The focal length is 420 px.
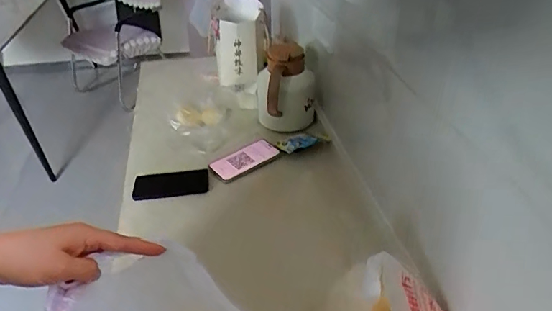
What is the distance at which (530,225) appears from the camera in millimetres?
617

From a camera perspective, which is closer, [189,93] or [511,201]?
[511,201]

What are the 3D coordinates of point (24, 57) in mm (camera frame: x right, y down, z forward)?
(-1281, -500, 2162)

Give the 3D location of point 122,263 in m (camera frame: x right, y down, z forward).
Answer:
(-0.163, 0.114, 0.450)

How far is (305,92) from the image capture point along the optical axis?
90.3 centimetres

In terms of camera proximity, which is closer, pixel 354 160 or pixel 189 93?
pixel 354 160

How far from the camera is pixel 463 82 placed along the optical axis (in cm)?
95.8

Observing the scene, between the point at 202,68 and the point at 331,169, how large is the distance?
1.727 feet

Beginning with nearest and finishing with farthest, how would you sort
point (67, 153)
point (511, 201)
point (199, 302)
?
1. point (199, 302)
2. point (511, 201)
3. point (67, 153)

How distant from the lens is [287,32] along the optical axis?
1065 mm

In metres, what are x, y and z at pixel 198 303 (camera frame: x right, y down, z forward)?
(-0.090, 0.173, 0.496)

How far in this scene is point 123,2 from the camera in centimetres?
212.7

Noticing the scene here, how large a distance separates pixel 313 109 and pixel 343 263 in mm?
355

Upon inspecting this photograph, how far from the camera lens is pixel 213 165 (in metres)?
0.915

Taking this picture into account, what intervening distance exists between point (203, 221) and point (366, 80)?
1.513 ft

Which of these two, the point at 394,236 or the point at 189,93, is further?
the point at 189,93

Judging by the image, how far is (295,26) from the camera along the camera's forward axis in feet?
3.232

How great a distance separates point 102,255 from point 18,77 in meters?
2.096

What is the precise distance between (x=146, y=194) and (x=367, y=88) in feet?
1.745

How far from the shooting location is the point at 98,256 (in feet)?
1.409

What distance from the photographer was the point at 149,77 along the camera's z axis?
1114mm

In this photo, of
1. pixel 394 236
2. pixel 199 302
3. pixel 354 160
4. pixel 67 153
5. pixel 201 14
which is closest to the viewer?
pixel 199 302

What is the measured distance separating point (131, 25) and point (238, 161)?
1521 millimetres
